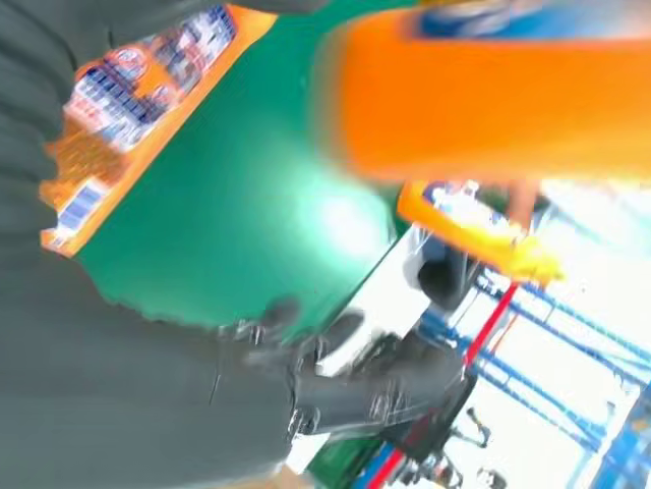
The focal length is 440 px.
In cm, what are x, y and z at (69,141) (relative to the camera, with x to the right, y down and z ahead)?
(-12.1, -4.9, 21.5)

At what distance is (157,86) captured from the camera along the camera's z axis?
235 millimetres

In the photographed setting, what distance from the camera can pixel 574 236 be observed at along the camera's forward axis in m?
0.956

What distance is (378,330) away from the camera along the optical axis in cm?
100.0

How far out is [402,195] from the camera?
2.275ft

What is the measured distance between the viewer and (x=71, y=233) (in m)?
0.236

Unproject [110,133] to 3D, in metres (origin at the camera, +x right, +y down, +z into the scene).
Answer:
(-0.109, -0.056, 0.229)

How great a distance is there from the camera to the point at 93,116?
8.60 inches

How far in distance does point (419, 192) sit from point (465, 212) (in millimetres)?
79

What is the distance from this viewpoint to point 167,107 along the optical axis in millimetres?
245

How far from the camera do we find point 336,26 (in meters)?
0.410

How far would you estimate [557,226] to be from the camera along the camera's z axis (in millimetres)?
974

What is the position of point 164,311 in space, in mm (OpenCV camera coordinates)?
(-156, 65, 436)
